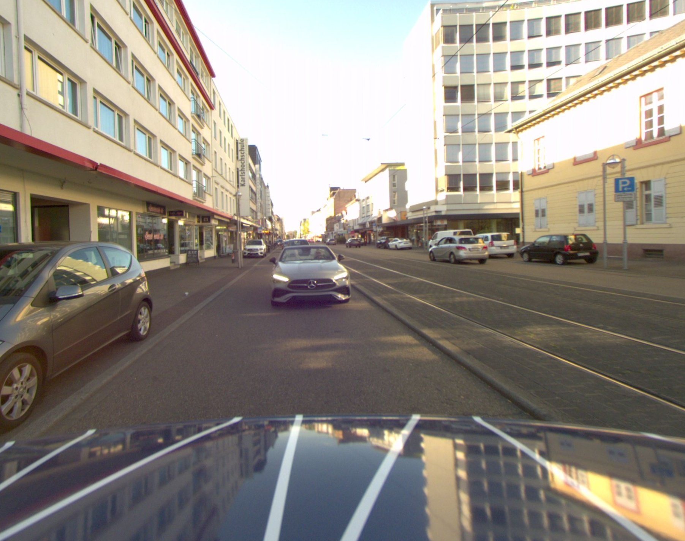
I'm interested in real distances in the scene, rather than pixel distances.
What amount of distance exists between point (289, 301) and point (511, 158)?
38659mm

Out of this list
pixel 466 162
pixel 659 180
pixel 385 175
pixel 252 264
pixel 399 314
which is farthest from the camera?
pixel 385 175

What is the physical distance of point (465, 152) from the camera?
38.4 metres

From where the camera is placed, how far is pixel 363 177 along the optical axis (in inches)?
3004

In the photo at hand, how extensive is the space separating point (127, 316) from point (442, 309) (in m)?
6.12

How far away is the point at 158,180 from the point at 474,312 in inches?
600

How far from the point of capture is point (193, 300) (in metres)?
9.48

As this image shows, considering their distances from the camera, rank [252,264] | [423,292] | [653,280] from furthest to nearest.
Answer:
1. [252,264]
2. [653,280]
3. [423,292]

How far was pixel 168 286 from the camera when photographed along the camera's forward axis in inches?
483

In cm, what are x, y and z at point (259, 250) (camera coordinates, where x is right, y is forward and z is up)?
(-734, 2925, 173)

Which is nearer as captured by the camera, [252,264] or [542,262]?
[542,262]

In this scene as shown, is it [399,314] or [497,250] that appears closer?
[399,314]

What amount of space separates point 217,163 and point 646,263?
29391mm

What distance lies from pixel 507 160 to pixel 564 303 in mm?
35197

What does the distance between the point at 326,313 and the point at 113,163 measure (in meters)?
10.1

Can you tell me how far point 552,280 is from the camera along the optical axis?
1301cm

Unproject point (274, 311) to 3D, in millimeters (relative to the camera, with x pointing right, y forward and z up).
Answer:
(-1624, 8004, -944)

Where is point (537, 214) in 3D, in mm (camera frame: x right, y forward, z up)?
(12882, 24899, 3890)

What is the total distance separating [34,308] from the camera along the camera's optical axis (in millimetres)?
3029

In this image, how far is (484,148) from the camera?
38.5 m

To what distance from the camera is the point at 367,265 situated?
18991mm

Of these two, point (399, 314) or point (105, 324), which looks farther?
point (399, 314)

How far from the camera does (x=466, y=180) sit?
38714 mm
